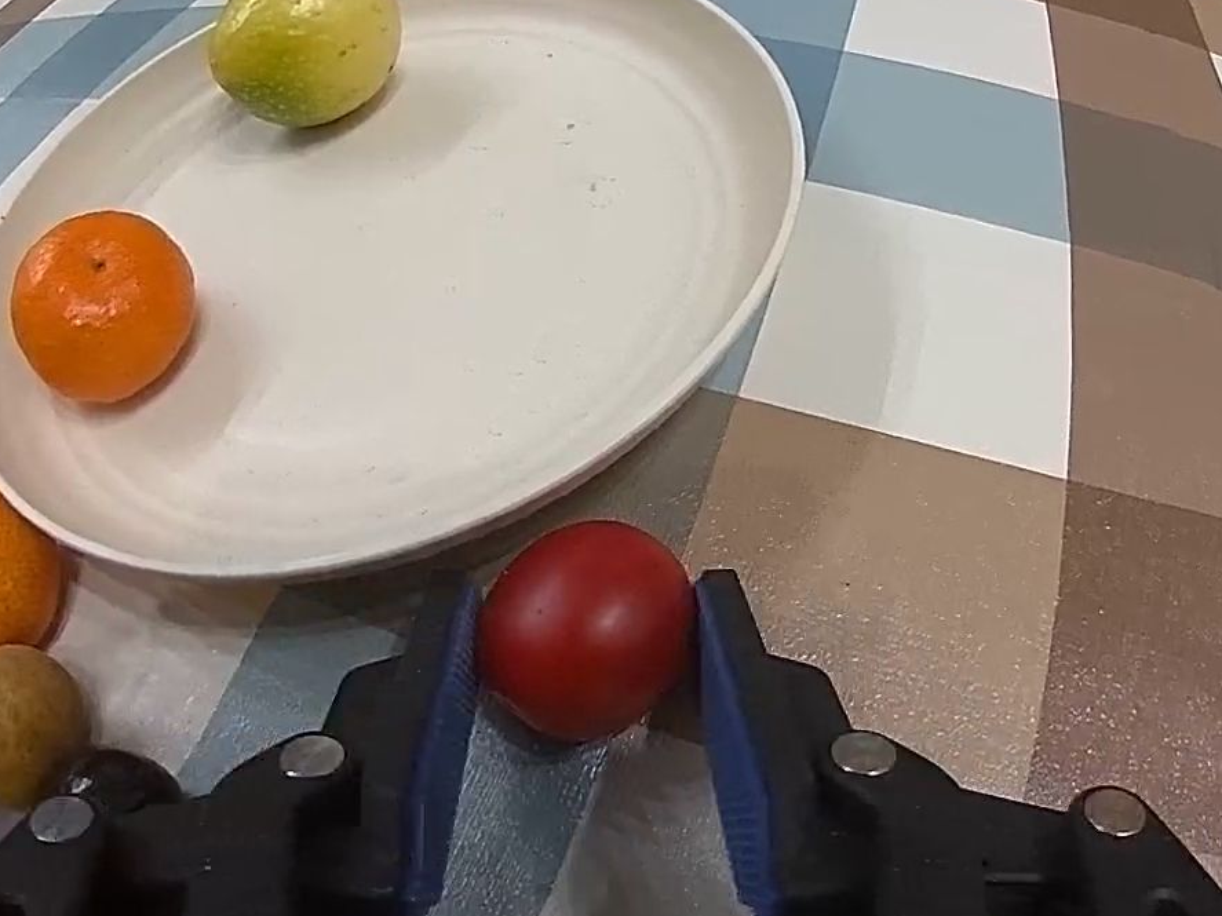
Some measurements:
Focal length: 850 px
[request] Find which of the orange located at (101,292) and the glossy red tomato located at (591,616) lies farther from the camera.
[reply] the orange
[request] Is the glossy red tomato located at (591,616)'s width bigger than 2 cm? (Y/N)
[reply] Y
